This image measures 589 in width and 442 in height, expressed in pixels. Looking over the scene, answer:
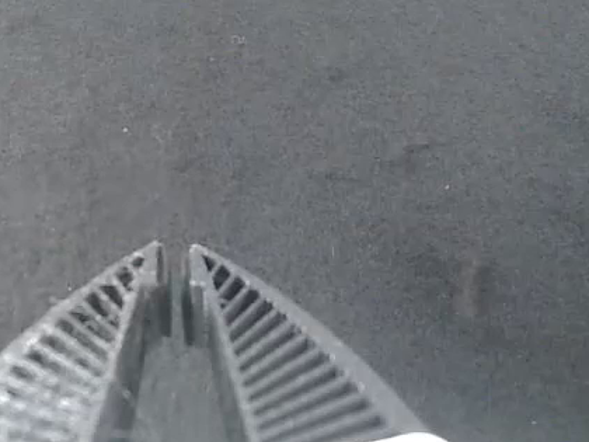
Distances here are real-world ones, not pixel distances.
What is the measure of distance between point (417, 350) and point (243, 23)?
14.9 centimetres

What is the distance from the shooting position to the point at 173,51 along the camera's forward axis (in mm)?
260

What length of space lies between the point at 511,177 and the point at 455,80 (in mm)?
44

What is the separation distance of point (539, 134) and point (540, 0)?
62 millimetres

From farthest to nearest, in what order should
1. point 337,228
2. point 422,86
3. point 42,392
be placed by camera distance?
point 422,86, point 337,228, point 42,392

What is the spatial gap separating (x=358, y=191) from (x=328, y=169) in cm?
1.4

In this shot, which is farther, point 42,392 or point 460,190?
point 460,190

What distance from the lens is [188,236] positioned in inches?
8.87

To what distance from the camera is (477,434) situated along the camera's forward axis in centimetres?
19.6

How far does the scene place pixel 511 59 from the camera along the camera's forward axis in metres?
0.250

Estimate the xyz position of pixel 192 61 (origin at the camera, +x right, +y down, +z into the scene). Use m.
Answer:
(-0.042, -0.066, 0.258)

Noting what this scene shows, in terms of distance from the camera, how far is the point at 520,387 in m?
0.201

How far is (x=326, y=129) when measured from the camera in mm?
241

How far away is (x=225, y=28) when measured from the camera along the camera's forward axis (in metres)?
0.263

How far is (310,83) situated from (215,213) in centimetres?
6.6

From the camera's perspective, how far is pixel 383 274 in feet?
0.712

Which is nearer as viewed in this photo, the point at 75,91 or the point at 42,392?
the point at 42,392

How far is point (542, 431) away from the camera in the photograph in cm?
19.6

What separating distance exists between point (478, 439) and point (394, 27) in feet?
0.510

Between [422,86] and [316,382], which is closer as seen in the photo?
[316,382]

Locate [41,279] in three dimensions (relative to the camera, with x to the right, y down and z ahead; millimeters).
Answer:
(-90, 21, 221)

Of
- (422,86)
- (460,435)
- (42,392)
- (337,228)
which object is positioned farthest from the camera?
(422,86)

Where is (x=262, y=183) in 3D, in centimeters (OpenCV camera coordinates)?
(-1.1, -1.4, 23.3)
